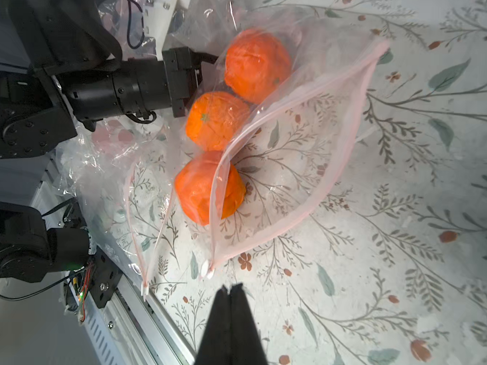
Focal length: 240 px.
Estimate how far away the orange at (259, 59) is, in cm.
24.0
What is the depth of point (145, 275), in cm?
33.6
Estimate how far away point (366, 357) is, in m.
0.19
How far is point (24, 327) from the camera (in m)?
0.49
